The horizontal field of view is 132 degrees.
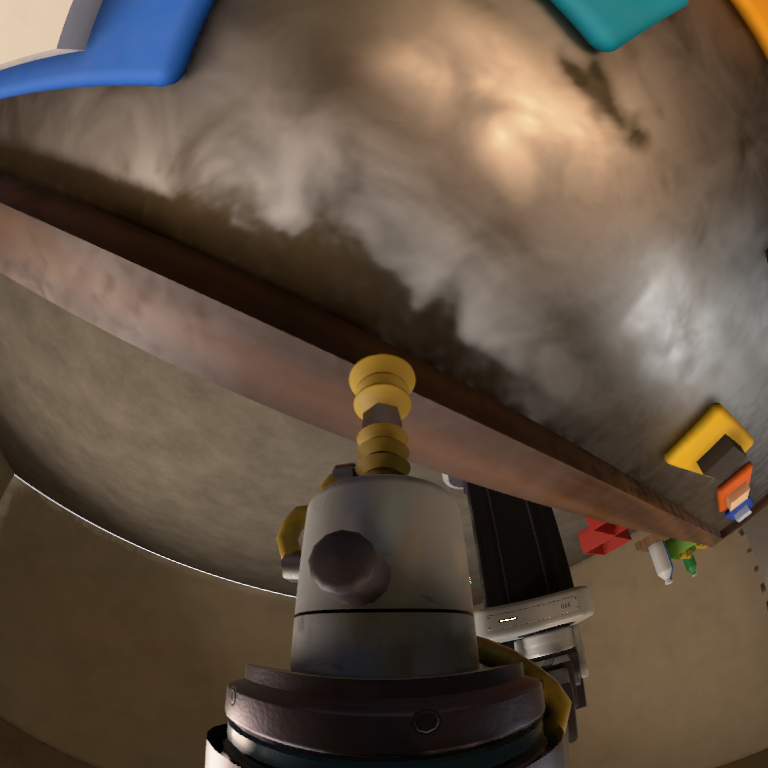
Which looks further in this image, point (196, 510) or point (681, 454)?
point (196, 510)

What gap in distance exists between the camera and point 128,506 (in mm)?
2270

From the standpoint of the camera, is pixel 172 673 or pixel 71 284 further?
pixel 172 673

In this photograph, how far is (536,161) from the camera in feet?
0.472

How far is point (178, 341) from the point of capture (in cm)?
17.4

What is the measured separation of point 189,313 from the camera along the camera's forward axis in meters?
0.163

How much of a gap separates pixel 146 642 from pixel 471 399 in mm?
4633

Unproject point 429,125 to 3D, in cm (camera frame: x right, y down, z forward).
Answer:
(2.4, -13.4, 13.5)

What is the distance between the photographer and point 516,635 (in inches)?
24.04

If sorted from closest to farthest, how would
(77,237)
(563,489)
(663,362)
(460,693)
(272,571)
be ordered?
(460,693) < (77,237) < (663,362) < (563,489) < (272,571)

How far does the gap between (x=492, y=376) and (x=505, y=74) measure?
206 mm

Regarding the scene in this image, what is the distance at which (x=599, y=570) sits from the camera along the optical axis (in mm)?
2963

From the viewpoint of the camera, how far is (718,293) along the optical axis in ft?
0.599

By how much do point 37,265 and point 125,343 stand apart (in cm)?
139.0

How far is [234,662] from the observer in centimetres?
277.1

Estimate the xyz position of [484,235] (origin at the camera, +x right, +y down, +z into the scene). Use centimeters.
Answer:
(5.9, -8.7, 17.6)

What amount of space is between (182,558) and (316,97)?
4.419 m

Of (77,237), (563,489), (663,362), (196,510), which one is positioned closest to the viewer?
(77,237)

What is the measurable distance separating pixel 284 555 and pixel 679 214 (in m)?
0.297

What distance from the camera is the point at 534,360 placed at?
0.235 m

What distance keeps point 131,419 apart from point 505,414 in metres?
1.963

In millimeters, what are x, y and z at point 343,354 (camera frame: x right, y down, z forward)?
(-23, -17, 189)

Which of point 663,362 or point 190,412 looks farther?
point 190,412
